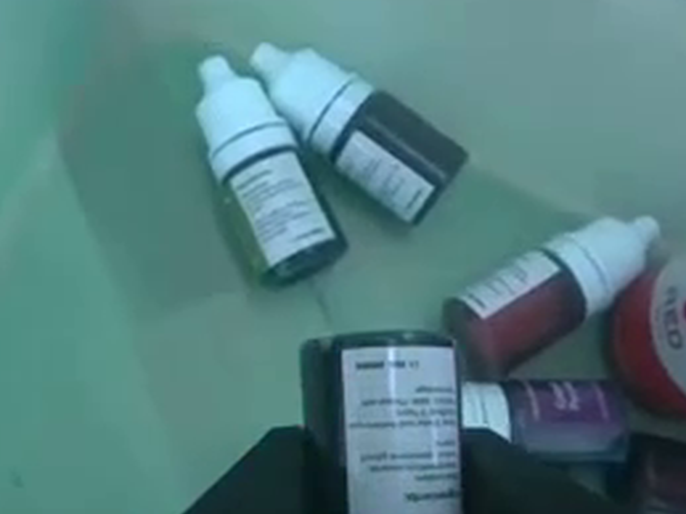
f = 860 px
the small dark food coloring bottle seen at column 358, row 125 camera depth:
16.9 cm.
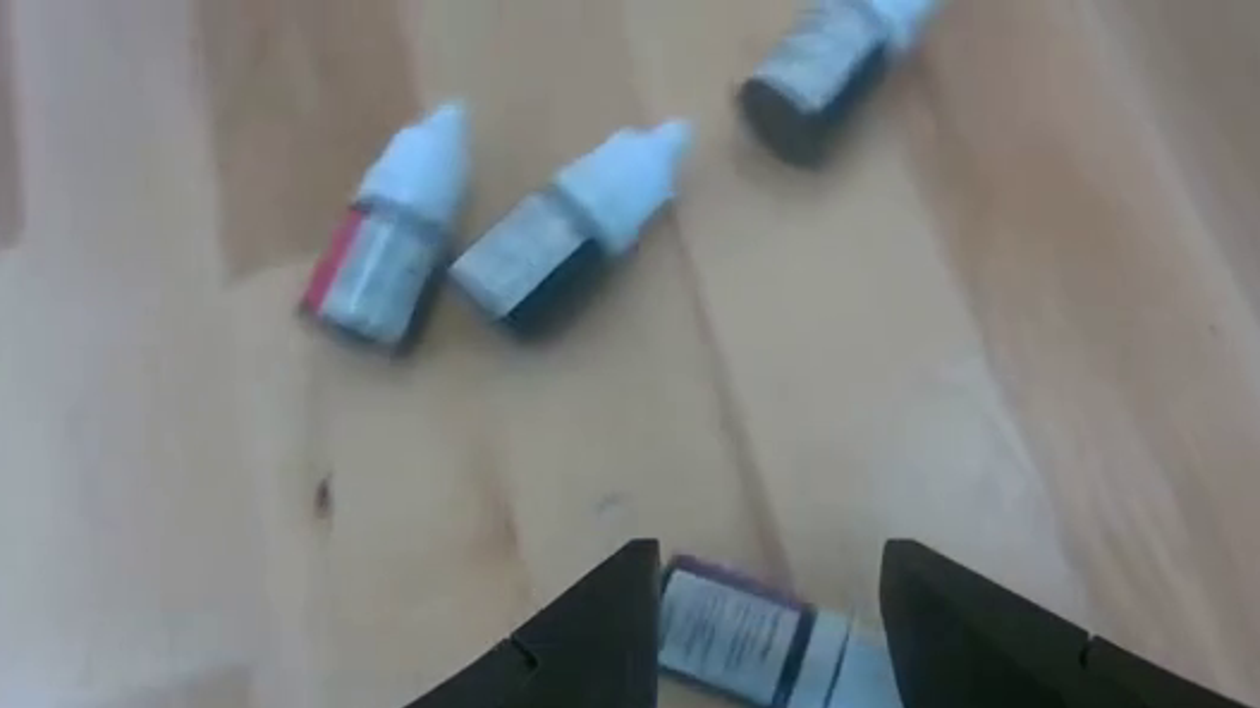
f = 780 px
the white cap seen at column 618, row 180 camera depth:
13.2 cm.
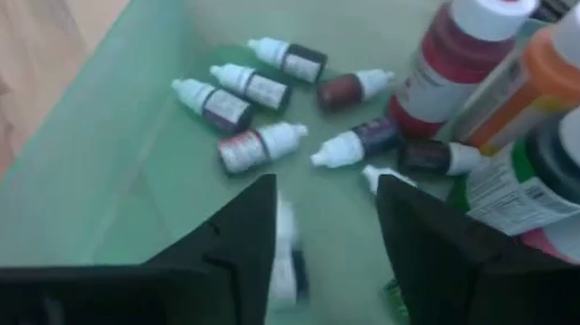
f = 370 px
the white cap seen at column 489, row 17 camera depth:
13.4 cm.
